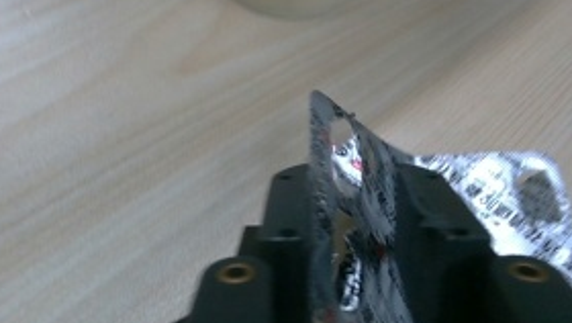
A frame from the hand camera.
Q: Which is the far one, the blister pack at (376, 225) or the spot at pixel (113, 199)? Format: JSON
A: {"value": "spot at pixel (113, 199)"}
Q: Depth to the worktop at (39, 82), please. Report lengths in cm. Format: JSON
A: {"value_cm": 14.6}
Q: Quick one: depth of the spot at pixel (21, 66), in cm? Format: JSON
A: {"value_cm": 14.8}
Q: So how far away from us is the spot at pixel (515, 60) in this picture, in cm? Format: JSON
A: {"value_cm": 17.3}
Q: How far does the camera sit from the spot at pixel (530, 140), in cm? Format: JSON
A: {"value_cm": 15.1}
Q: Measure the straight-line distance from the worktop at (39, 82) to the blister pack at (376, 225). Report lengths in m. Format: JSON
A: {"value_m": 0.116}
